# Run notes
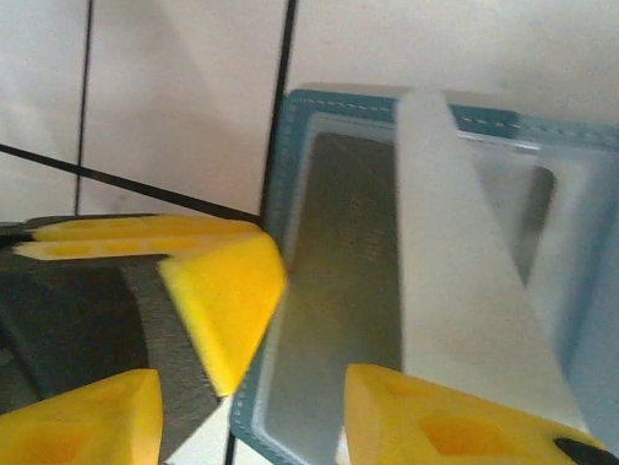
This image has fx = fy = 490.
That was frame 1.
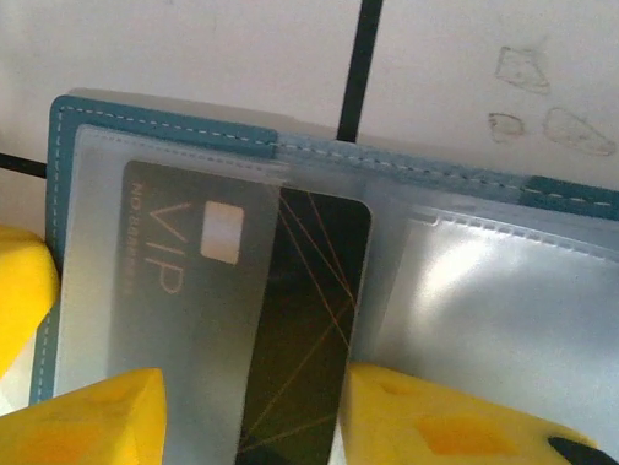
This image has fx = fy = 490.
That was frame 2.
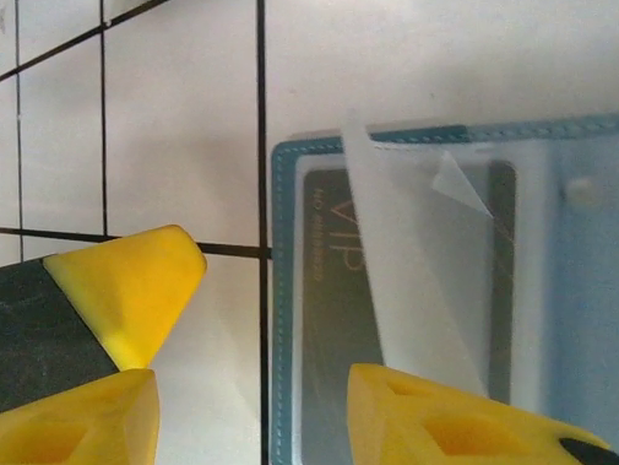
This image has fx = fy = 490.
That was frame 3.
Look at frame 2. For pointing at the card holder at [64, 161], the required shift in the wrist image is up.
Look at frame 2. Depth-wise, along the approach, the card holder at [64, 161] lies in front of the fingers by 0.039 m.
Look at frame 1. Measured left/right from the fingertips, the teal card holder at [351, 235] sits 0.026 m right.
